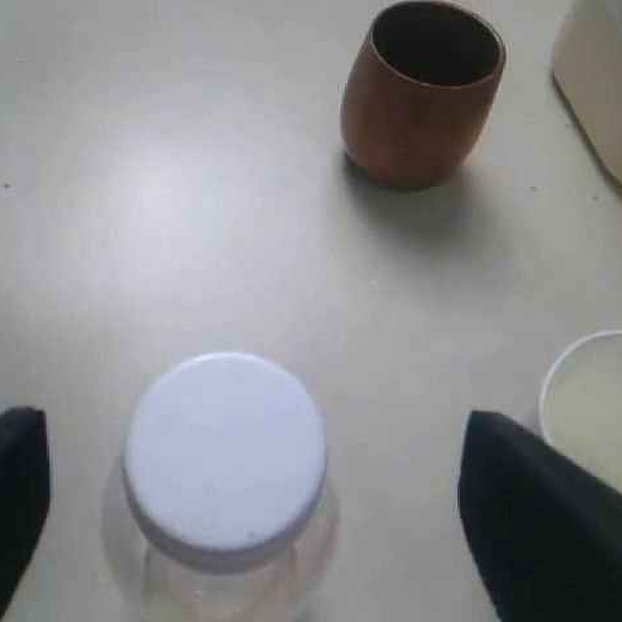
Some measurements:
Is the wooden cup right of the gripper or left of it? right
how far ahead along the gripper direction is the wooden cup
(in cm) 25.9
